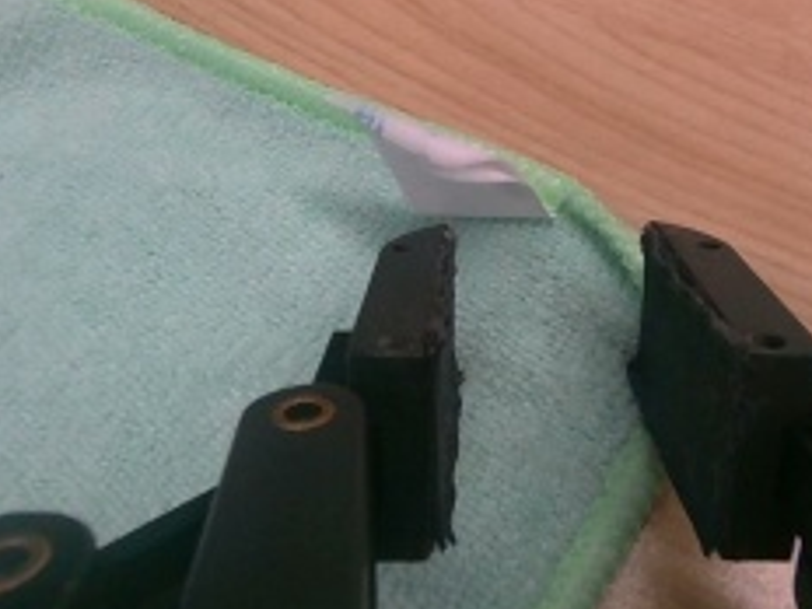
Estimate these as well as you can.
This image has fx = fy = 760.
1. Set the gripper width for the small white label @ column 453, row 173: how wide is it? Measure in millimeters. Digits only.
11
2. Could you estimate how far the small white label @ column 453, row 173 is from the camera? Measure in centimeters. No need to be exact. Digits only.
11
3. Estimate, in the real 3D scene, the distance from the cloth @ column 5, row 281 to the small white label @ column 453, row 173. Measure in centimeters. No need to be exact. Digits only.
8
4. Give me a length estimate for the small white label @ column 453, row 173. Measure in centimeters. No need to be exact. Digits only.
3
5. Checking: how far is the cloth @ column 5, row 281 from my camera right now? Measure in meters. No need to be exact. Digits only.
0.13
